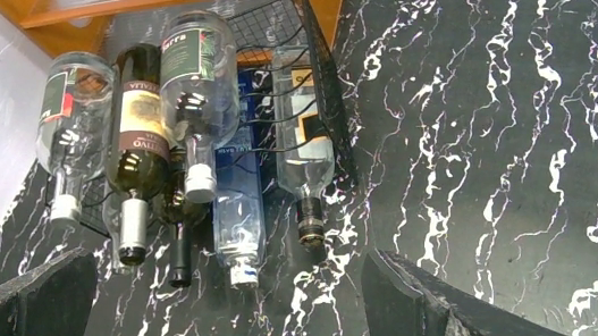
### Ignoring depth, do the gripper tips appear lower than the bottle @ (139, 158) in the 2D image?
yes

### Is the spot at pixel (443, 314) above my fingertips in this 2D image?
no

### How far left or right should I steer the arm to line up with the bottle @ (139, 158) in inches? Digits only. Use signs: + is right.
-4.7

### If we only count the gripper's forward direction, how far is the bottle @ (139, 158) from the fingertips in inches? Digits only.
12.5

